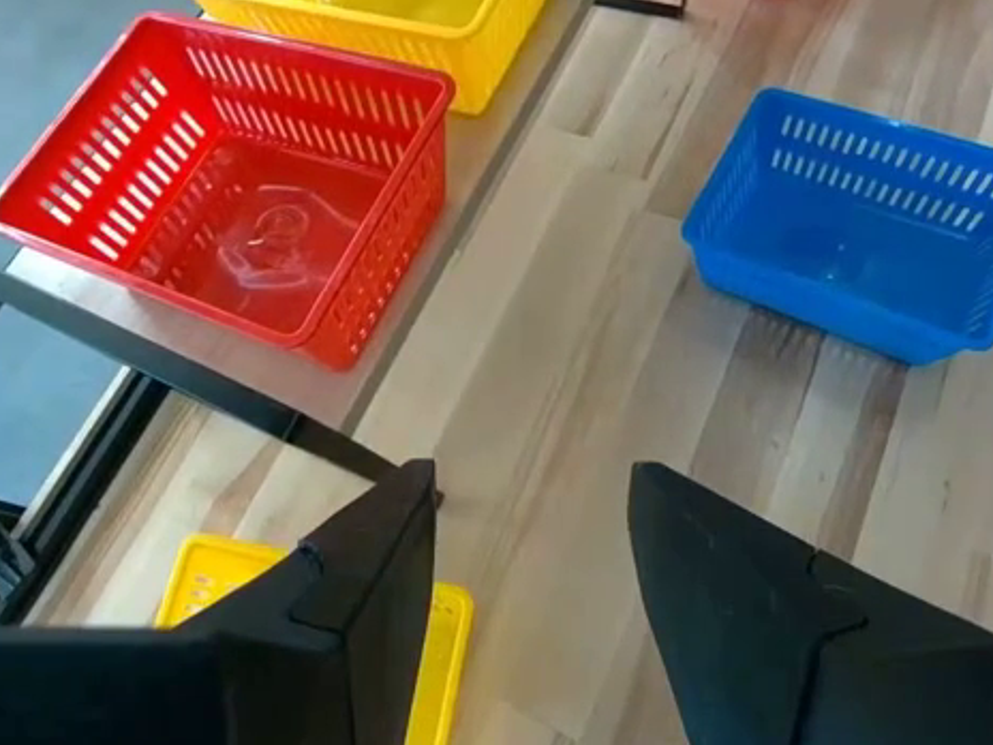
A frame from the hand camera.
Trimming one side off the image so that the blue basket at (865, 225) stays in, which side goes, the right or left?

Left.

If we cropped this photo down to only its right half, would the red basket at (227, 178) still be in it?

No.

